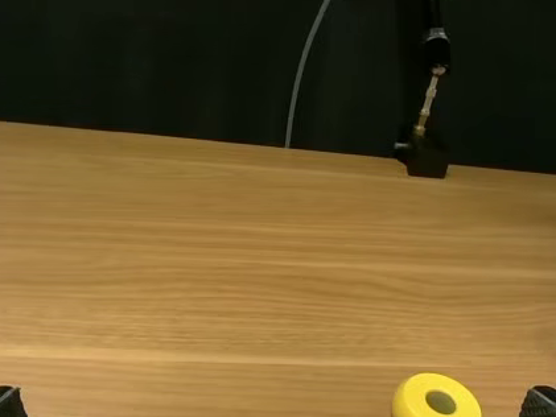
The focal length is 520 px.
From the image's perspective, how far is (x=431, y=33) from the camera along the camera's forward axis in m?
0.609

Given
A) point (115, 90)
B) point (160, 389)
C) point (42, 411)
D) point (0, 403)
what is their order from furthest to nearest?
point (115, 90)
point (160, 389)
point (42, 411)
point (0, 403)

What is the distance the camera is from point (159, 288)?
0.357 m

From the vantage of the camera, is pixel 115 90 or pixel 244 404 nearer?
pixel 244 404

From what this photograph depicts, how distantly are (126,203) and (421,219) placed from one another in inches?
11.11

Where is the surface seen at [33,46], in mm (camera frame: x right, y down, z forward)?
(-281, -186, 596)

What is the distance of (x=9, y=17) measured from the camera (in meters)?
0.580

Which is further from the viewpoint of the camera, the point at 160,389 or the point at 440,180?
the point at 440,180

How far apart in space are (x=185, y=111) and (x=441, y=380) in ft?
1.537

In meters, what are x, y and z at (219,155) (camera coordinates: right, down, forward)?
(-0.065, -0.059, 0.580)

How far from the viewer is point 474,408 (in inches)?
10.84

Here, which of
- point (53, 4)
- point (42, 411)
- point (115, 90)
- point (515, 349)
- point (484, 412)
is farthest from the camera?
point (115, 90)

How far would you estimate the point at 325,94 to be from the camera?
2.168ft

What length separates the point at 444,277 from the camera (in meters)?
0.425

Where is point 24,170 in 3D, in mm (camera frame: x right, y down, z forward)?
(-237, -35, 478)

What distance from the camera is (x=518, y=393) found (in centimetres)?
31.9

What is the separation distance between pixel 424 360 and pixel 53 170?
1.215 ft

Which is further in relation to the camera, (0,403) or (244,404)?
(244,404)

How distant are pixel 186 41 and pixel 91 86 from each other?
12.7 cm

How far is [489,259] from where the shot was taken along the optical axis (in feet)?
1.521

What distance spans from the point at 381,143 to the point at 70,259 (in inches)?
17.92

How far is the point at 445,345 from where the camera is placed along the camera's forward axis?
35.0cm

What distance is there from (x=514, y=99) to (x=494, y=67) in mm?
56
